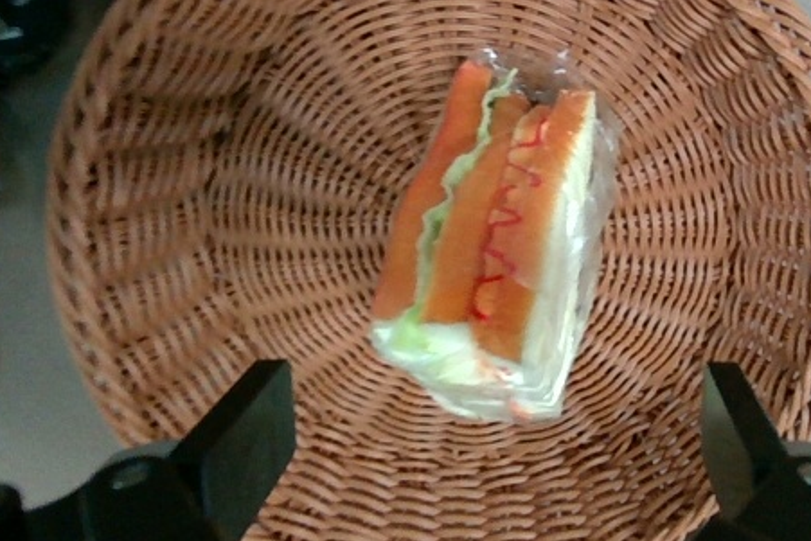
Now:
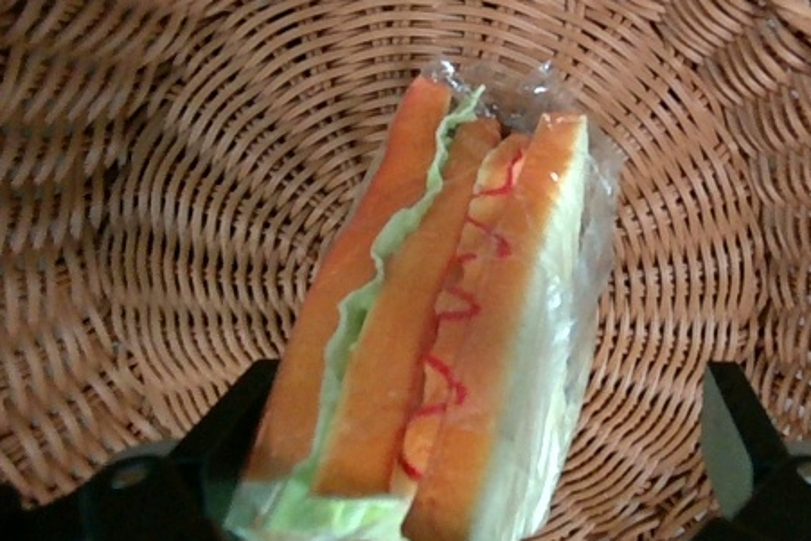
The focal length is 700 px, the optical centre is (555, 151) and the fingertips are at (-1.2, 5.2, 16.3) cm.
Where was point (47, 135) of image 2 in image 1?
[179, 106]
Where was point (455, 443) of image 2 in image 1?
[511, 296]
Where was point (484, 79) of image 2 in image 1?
[515, 64]
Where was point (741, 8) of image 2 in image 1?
[712, 10]
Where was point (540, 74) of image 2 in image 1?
[558, 60]
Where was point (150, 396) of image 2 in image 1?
[243, 318]
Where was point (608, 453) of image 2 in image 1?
[609, 367]
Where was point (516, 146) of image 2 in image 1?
[542, 113]
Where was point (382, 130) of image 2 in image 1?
[435, 103]
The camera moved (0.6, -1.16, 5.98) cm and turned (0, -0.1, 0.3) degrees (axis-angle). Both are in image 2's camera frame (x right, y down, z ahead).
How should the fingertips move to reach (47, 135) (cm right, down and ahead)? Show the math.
Same point in image 1: (179, 106)
Lens distortion: small
Corrected for the turn = (179, 106) rotated by (0, 0.1, -0.3) degrees = (180, 108)
Disparity in x = 180 - 47 = 133 px
Pixels from centre = 180 - 555 = -375 px
Depth = (focal length · move right - pixels from centre · move ahead) / disparity = (700 · 0.6 - (-375) · 5.98) / 133 = (420 - (-2242.5)) / 133 = 2662.5 / 133 = 20.0 cm
Right of the camera ≈ -14.7 cm
Down from the camera ≈ -0.5 cm
Offset = (right, down, depth) - fingertips = (-14.7, -0.5, 20.0) - (-1.2, 5.2, 16.3) = (-13.5, -5.7, 3.7) cm
Between the fingers? no
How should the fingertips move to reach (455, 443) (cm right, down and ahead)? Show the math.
Same point in image 1: (511, 296)
Lens distortion: small
Corrected for the turn = (511, 296) rotated by (0, 0.1, -0.3) degrees = (513, 296)
Disparity in y = 296 - 443 = -147 px
Pixels from centre = 296 - 151 = 145 px
Depth = (focal length · move down - pixels from centre · move ahead) / disparity = (700 · (-1.16) - 145 · 5.98) / (-147) = (-812 - 867.1) / (-147) = -1679.1 / (-147) = 11.4 cm
Right of the camera = (x - centre x) · depth / focal length = (455 - 555) · 11.4 / 700 = -1.6 cm
Down from the camera = (y - centre y) · depth / focal length = (443 - 151) · 11.4 / 700 = 4.8 cm
Offset = (right, down, depth) - fingertips = (-1.6, 4.8, 11.4) - (-1.2, 5.2, 16.3) = (-0.4, -0.4, -4.9) cm
Between the fingers? maybe
